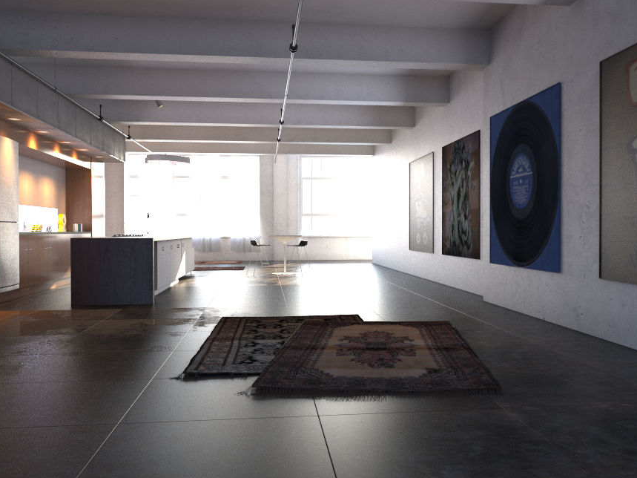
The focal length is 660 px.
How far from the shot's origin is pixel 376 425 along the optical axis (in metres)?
3.55

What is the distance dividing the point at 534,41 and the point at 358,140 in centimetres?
1030

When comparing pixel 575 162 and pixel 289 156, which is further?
pixel 289 156

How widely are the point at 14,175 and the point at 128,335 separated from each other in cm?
479

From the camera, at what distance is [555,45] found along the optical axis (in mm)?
7271

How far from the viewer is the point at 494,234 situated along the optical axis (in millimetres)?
9252

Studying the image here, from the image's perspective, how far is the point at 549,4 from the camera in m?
6.90

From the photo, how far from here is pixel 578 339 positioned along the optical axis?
20.4 feet

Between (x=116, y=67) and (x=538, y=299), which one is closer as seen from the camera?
(x=538, y=299)

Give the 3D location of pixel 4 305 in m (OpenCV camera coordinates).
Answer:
(-4.47, 0.95, 9.63)

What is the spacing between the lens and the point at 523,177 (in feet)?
26.8

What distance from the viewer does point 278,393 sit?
4307 mm

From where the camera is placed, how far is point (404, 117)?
15227 mm

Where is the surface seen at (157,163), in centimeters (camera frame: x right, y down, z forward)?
(-381, -179, 1581)

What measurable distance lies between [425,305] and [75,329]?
4573 millimetres

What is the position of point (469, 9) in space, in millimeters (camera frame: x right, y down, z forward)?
(1990, -3024, 8555)

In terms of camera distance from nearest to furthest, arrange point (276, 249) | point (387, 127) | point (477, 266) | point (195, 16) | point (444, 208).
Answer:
point (195, 16)
point (477, 266)
point (444, 208)
point (387, 127)
point (276, 249)

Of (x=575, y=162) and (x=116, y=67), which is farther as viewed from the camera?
(x=116, y=67)

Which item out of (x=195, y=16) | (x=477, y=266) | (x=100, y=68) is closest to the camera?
(x=195, y=16)

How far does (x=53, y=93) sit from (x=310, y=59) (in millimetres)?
4391

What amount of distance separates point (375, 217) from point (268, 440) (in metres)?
17.6

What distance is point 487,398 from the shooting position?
407 cm

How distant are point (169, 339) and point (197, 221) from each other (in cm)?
1695
